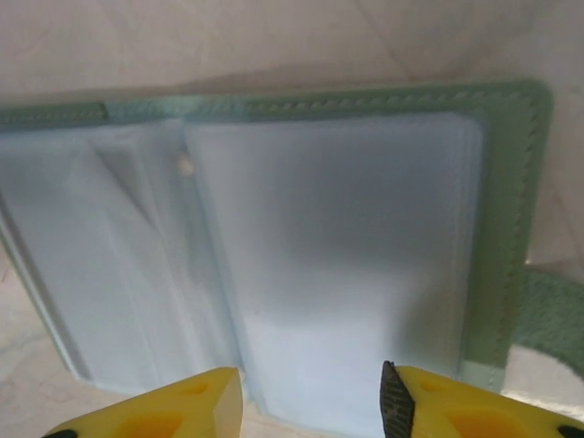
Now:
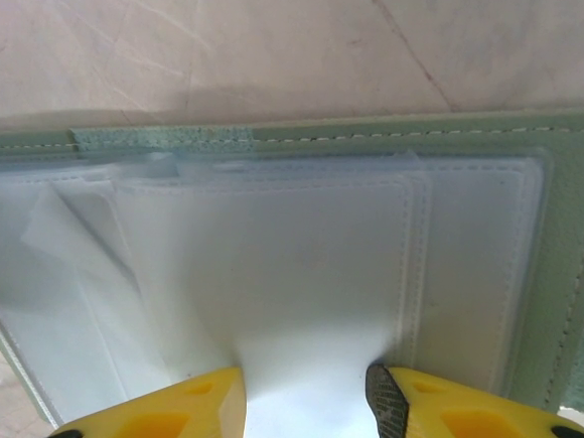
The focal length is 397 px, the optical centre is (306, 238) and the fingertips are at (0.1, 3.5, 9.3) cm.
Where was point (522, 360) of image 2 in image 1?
[476, 303]
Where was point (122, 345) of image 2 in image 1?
[145, 290]
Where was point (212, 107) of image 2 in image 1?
[217, 80]
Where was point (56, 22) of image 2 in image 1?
[93, 9]
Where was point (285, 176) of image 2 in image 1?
[272, 137]
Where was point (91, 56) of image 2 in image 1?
[120, 37]
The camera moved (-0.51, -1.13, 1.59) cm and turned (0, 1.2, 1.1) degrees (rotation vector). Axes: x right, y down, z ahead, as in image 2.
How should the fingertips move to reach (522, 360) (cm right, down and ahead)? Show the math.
In image 1: (476, 303)
Lens distortion: small
Without the rotation = (476, 303) rotated by (0, -1.2, -1.1) degrees = (467, 299)
Disparity in y = 299 − 360 = -61 px
Pixels from centre = 299 − 238 = 61 px
Depth = (focal length × move down − pixels from centre × move ahead) ÷ disparity = (397 × (-1.13) − 61 × 1.59) ÷ (-61) = (-448.61 − 96.99) ÷ (-61) = -545.6 ÷ (-61) = 8.9 cm
Right of the camera = (x − centre x) × depth ÷ focal length = (522 − 306) × 8.9 ÷ 397 = 4.8 cm
Down from the camera = (y − centre y) × depth ÷ focal length = (360 − 238) × 8.9 ÷ 397 = 2.7 cm
Offset = (right, down, depth) − fingertips = (4.8, 2.7, 8.9) − (0.1, 3.5, 9.3) = (4.7, -0.8, -0.4) cm
Between the fingers? maybe
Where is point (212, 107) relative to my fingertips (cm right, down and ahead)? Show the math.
In image 1: (217, 80)
Lens distortion: small
Without the rotation = (217, 80) rotated by (0, -1.2, -1.1) degrees = (205, 81)
Disparity in y = 81 − 107 = -26 px
Pixels from centre = 81 − 238 = -157 px
Depth = (focal length × move down − pixels from centre × move ahead) ÷ disparity = (397 × (-1.13) − (-157) × 1.59) ÷ (-26) = (-448.61 − (-249.63)) ÷ (-26) = -198.98 ÷ (-26) = 7.7 cm
Right of the camera = (x − centre x) × depth ÷ focal length = (212 − 306) × 7.7 ÷ 397 = -1.8 cm
Down from the camera = (y − centre y) × depth ÷ focal length = (107 − 238) × 7.7 ÷ 397 = -2.5 cm
Offset = (right, down, depth) − fingertips = (-1.8, -2.5, 7.7) − (0.1, 3.5, 9.3) = (-1.9, -6.0, -1.6) cm
Between the fingers? no
